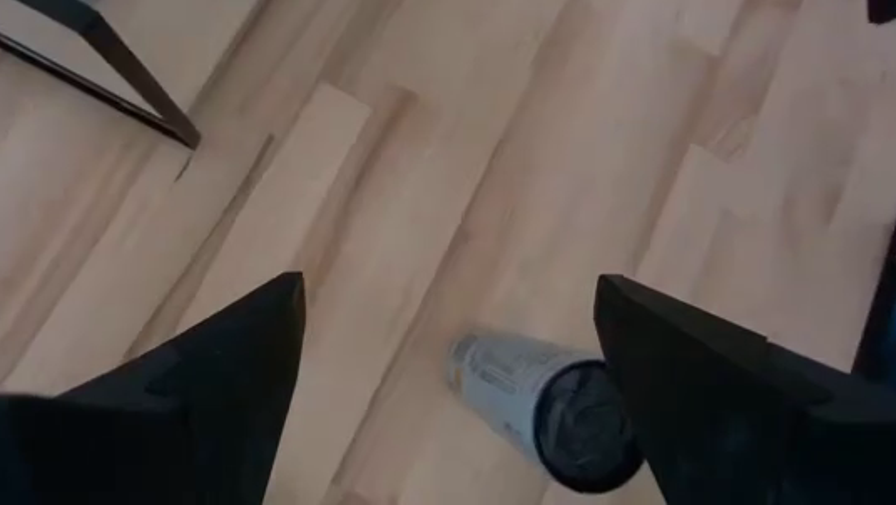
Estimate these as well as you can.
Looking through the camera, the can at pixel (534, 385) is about 23.3 centimetres away.
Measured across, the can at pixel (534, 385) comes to 5.3 centimetres.
